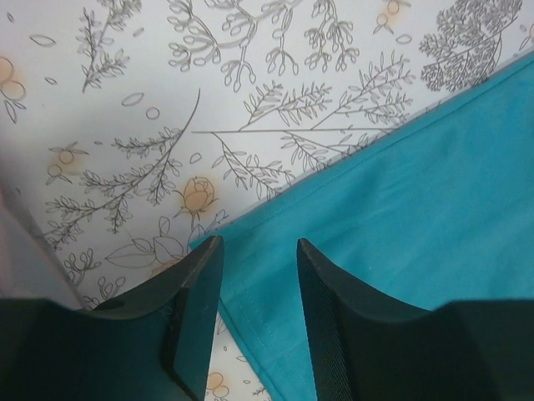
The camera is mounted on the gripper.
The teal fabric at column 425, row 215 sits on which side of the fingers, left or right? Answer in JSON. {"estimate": "right"}
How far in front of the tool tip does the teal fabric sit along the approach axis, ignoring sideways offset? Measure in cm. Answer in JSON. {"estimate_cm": 4.4}
